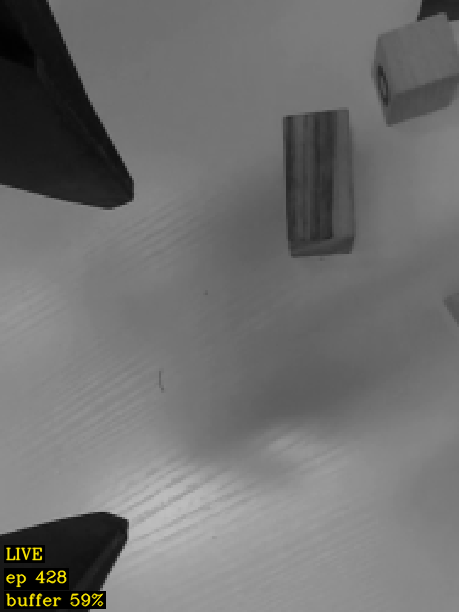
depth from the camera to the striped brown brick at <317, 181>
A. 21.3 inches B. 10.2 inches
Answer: B. 10.2 inches
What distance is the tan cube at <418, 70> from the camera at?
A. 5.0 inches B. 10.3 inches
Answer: B. 10.3 inches
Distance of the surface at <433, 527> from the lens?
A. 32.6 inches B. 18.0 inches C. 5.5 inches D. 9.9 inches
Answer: D. 9.9 inches
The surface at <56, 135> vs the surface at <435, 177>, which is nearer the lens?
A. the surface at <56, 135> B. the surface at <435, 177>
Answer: A. the surface at <56, 135>
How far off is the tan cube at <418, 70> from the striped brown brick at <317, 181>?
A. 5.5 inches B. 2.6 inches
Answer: B. 2.6 inches
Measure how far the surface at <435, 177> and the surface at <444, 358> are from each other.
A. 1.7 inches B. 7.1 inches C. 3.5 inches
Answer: C. 3.5 inches
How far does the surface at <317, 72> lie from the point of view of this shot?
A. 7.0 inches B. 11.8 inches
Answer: B. 11.8 inches
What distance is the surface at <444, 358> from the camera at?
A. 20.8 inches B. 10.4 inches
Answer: B. 10.4 inches
